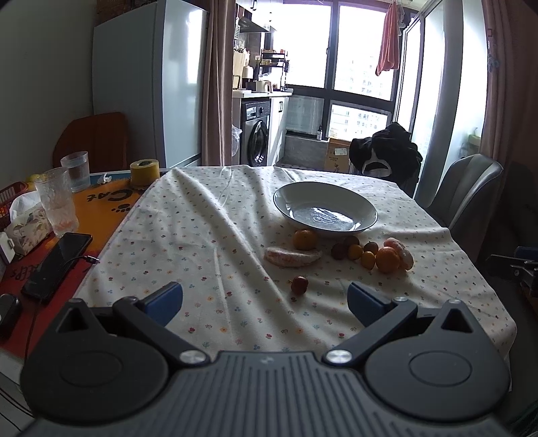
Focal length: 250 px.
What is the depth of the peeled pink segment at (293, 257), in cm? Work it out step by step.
Actual span ≈ 7.8 cm
Opposite edges: (264, 255), (317, 259)
Span in the image = √((317 − 264)² + (259 − 255)²) = 53 px
Distance from the camera = focal length × actual span ÷ span in the image = 250 × 7.8 ÷ 53 = 36.8 cm
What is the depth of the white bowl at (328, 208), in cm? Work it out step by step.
Actual span ≈ 20.4 cm
Opposite edges: (273, 198), (376, 219)
Span in the image = √((376 − 273)² + (219 − 198)²) = 105 px
Distance from the camera = focal length × actual span ÷ span in the image = 250 × 20.4 ÷ 105 = 48.6 cm
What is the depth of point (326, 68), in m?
2.454
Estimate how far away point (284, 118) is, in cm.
275.5
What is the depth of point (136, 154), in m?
1.075
